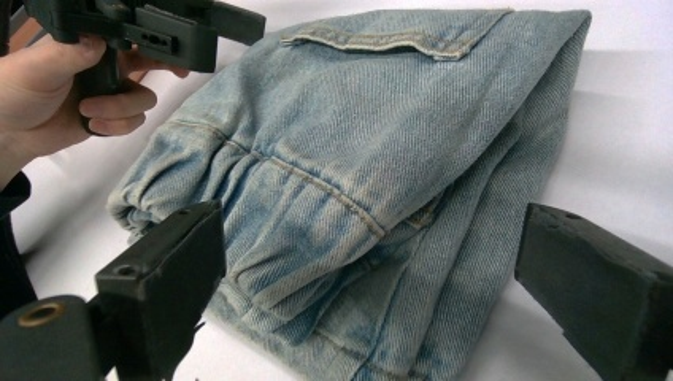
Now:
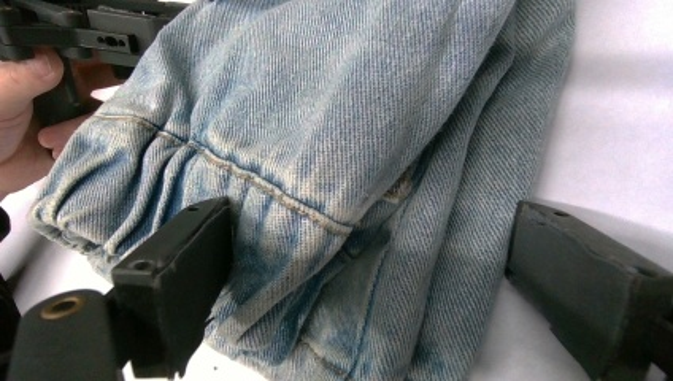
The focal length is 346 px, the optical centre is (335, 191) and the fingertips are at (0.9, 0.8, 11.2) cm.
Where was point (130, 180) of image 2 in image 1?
[201, 177]
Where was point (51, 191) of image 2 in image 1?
[138, 178]
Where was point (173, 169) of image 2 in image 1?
[239, 171]
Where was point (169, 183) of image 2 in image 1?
[234, 182]
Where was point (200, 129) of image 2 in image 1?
[267, 143]
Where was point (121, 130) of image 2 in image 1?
[199, 136]
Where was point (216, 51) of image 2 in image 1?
[287, 86]
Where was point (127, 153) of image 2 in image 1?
[201, 155]
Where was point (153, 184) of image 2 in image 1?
[219, 183]
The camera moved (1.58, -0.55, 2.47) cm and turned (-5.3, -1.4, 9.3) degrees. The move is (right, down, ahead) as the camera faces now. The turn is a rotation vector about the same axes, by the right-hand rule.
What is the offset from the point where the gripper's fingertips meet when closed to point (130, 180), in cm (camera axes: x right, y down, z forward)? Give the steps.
Same point in image 1: (201, 177)
Lens distortion: small
Corrected for the turn = (201, 177) rotated by (5.3, 1.4, -9.3) degrees = (207, 166)
Shift in x = 207 - 130 = 77 px
Pixels from centre = 207 - 335 = -128 px
Depth = (focal length * move right - pixels from centre * move ahead) / shift = (346 * 1.58 - (-128) * 2.47) / 77 = (546.68 - (-316.16)) / 77 = 862.84 / 77 = 11.2 cm
Right of the camera = (x - centre x) * depth / focal length = (130 - 335) * 11.2 / 346 = -6.6 cm
Down from the camera = (y - centre y) * depth / focal length = (180 - 191) * 11.2 / 346 = -0.4 cm
Offset = (right, down, depth) - fingertips = (-6.6, -0.4, 11.2) - (0.9, 0.8, 11.2) = (-7.5, -1.2, 0.0) cm
Would closing now pinch that exact spot? no
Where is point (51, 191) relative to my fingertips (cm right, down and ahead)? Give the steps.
Same point in image 1: (138, 178)
Lens distortion: small
Corrected for the turn = (138, 178) rotated by (5.3, 1.4, -9.3) degrees = (146, 177)
Shift in x = 146 - 51 = 95 px
Pixels from centre = 146 - 335 = -189 px
Depth = (focal length * move right - pixels from centre * move ahead) / shift = (346 * 1.58 - (-189) * 2.47) / 95 = (546.68 - (-466.83)) / 95 = 1013.51 / 95 = 10.7 cm
Right of the camera = (x - centre x) * depth / focal length = (51 - 335) * 10.7 / 346 = -8.8 cm
Down from the camera = (y - centre y) * depth / focal length = (191 - 191) * 10.7 / 346 = 0.0 cm
Offset = (right, down, depth) - fingertips = (-8.8, 0.0, 10.7) - (0.9, 0.8, 11.2) = (-9.7, -0.8, -0.5) cm
Would closing now pinch that exact spot? no
